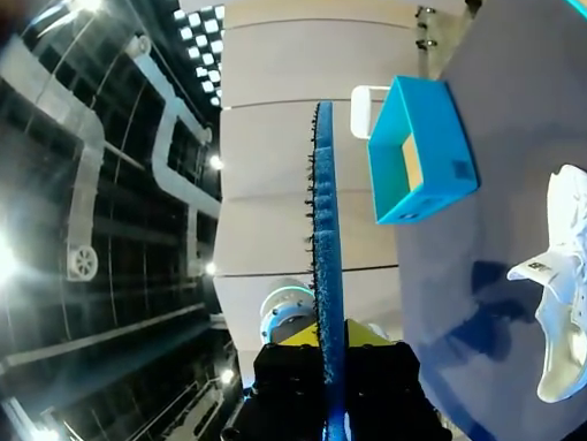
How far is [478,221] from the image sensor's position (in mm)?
405

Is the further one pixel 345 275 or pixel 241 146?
pixel 241 146

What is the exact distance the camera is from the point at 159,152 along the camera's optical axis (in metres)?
4.00

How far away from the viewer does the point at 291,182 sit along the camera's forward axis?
6.565ft

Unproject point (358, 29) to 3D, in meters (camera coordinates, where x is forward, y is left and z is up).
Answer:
(1.630, -0.481, 1.739)

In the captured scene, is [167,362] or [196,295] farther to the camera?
[196,295]

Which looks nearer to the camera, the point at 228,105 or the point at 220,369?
the point at 228,105

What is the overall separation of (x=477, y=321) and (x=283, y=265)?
143.3 centimetres

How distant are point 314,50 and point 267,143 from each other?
939mm

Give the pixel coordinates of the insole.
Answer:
[325, 282]

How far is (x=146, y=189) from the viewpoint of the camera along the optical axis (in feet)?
12.71

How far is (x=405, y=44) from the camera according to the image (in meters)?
1.63

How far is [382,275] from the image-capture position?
64.88 inches

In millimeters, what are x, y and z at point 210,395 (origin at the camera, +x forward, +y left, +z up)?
(4693, 2344, -4277)

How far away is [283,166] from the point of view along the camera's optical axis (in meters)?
1.99

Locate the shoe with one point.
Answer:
(576, 282)

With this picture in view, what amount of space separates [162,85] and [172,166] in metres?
1.65

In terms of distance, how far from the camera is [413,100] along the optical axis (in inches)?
17.65

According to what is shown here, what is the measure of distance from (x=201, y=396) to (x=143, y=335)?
2.37m
